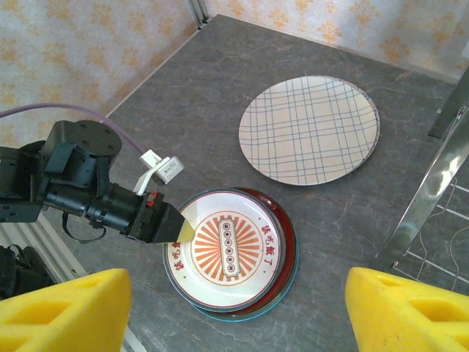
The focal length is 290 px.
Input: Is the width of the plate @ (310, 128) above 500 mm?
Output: no
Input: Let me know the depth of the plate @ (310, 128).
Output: around 54.5 cm
